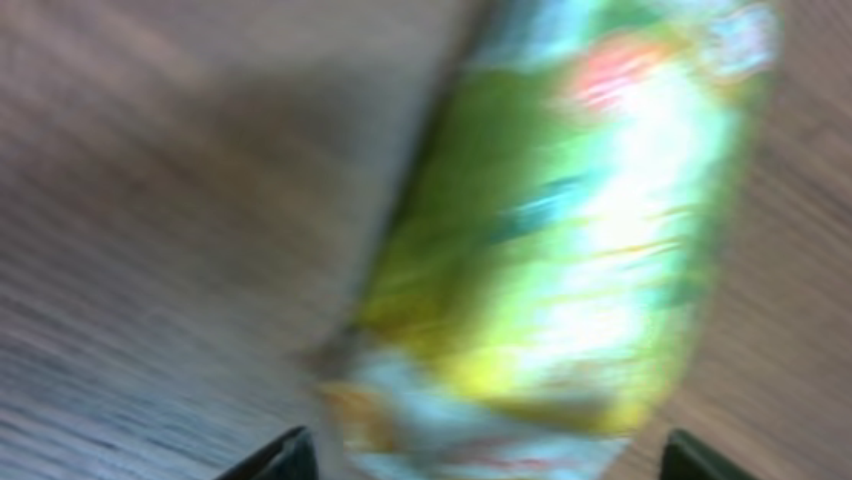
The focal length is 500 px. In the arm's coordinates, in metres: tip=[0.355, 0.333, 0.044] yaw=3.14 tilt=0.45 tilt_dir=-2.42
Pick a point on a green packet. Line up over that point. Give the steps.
Green packet: at (462, 419)
Spot straight below the gripper: (456, 416)
Offset right in the picture ~ 0.002 m
Offset up in the picture ~ -0.001 m
Picture right, in the arm's axes = (cos(yaw), sin(yaw)) = (cos(3.14), sin(3.14)) = (-1.000, 0.002)
Picture up, in the arm's axes = (-sin(yaw), cos(yaw)) = (-0.002, -1.000)
Move = offset right * picture right + offset up * picture up = 0.002 * (-1.000, 0.002) + (-0.001) * (-0.002, -1.000) = (-0.002, 0.001) m
Goal = tip + move = (0.355, 0.333) + (-0.002, 0.001) = (0.353, 0.334) m
Distance to move = sqrt((-0.002)**2 + 0.001**2) = 0.002 m
Lined up before the move (within 0.02 m)? 0.002 < 0.02, so yes
